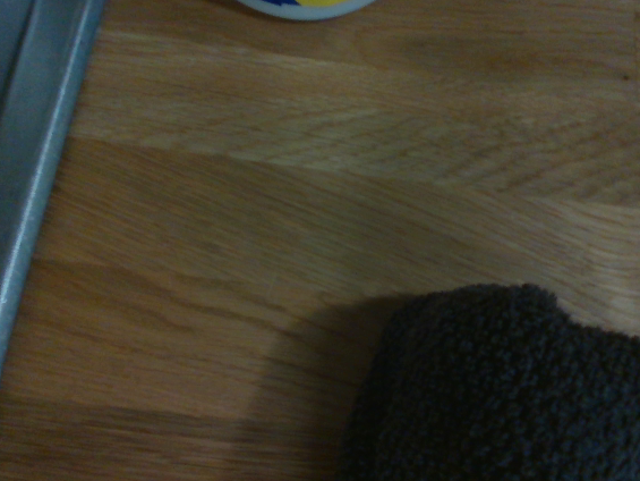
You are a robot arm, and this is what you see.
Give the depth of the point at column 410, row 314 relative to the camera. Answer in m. It's about 0.230m away.
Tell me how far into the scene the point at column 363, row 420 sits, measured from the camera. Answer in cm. About 21.6cm from the camera.
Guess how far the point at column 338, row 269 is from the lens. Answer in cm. I'd estimate 25.2cm.
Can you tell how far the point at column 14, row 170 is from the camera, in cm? Depth: 24.9cm.
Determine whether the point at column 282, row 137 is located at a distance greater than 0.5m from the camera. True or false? false
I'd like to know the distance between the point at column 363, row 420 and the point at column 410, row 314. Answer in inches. It comes to 1.5in.
